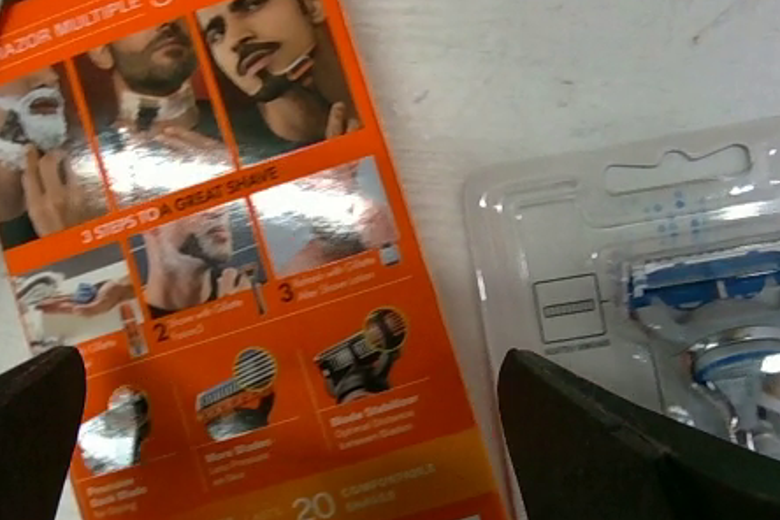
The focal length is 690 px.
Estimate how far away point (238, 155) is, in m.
0.163
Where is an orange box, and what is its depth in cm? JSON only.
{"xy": [288, 498], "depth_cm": 16.2}
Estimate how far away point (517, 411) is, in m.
0.136
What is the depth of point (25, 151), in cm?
17.0
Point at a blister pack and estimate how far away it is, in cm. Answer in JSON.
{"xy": [675, 269], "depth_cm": 17.0}
